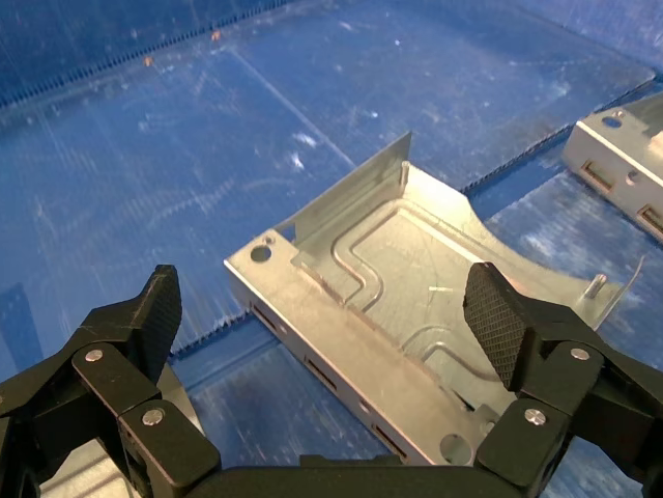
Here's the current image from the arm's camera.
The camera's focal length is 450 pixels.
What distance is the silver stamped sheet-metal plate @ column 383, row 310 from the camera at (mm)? Close to 184 millimeters.
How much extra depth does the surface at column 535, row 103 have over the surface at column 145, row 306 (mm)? 145 millimeters farther.
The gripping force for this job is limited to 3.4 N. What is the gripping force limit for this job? The gripping force limit is 3.4 N.
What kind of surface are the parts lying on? Scuffed blue sheets, possibly plastic
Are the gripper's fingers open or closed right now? The gripper is open, with a wide gap between its two fingers.
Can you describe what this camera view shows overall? A black two-fingered gripper reaches in from the bottom of the view, with a silver stamped metal part between its fingers. Similar metal parts are partly visible at the right edge and at the lower left. They all rest on scuffed blue sheets.
